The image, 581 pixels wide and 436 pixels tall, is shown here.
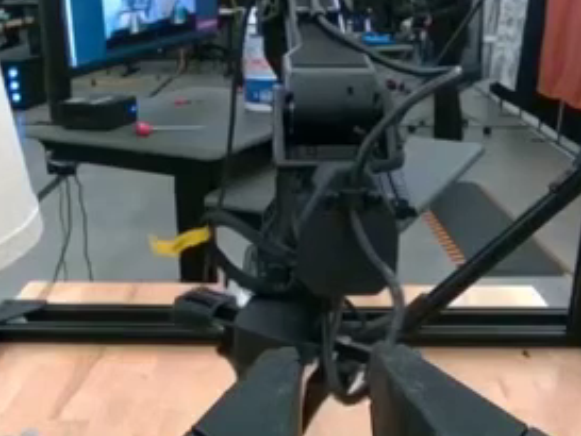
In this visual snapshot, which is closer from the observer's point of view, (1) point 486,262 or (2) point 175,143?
(1) point 486,262

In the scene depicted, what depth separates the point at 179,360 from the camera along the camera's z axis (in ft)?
2.62

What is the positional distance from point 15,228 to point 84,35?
3.017 feet

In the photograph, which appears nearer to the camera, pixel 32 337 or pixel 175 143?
pixel 32 337

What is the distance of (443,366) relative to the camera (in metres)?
0.80

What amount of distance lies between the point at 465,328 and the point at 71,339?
1.596ft

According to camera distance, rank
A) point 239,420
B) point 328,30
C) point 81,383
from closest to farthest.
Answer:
point 239,420
point 328,30
point 81,383

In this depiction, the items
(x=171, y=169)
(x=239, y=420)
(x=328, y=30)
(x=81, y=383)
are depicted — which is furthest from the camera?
(x=171, y=169)

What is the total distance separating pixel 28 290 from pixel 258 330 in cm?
65.5

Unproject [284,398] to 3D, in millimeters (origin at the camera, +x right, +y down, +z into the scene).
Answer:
(-1, 22, 84)

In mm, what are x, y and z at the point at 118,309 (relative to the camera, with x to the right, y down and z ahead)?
(-223, 118, 879)

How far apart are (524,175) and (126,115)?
3302 millimetres

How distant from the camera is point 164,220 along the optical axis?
3265 millimetres

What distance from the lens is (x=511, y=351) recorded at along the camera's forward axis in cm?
83.9

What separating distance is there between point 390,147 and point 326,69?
66mm

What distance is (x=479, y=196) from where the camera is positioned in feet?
12.23

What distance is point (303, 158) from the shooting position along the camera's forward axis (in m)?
0.43

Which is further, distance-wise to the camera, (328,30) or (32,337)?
(32,337)

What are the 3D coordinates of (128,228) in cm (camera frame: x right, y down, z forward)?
(-75.1, 5.1, 316.5)

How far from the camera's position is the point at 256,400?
8.3cm

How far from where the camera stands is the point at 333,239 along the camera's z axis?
38.9 centimetres

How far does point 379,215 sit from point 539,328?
55.8 centimetres

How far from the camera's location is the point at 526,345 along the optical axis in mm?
847
